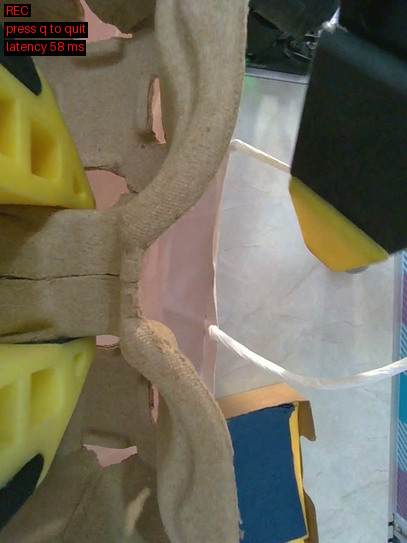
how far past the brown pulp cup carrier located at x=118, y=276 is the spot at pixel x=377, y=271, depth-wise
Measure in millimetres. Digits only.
421
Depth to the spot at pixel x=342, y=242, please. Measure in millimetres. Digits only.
93
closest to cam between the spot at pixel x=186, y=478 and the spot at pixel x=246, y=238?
spot at pixel x=186, y=478
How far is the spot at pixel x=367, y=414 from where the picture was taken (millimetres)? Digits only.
506
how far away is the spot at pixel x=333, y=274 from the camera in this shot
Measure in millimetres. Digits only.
470
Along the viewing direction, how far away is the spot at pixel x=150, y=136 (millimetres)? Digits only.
88
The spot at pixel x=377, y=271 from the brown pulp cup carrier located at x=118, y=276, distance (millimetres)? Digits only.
504
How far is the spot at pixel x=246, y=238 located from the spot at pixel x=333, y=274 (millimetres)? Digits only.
144
